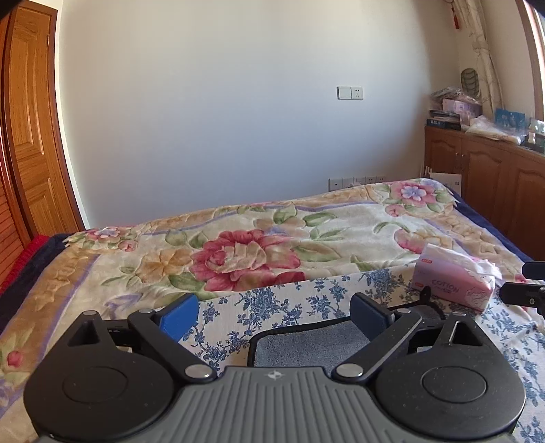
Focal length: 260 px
Who's closer to the camera, the spot at pixel (107, 147) or the spot at pixel (164, 48)? Tell me briefly. The spot at pixel (164, 48) is nearer.
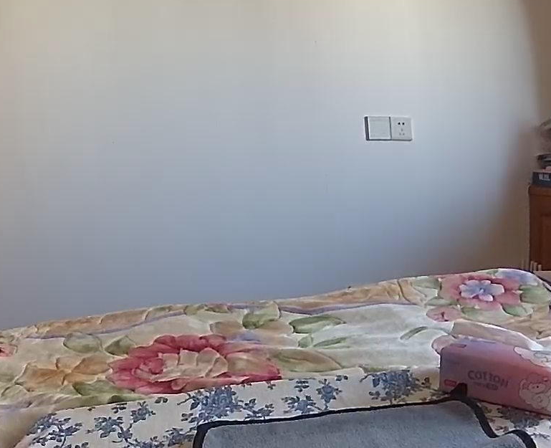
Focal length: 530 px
Who's closer to the camera, the spot at pixel (222, 284) or the spot at pixel (430, 292)? Tell me briefly. The spot at pixel (430, 292) is nearer.
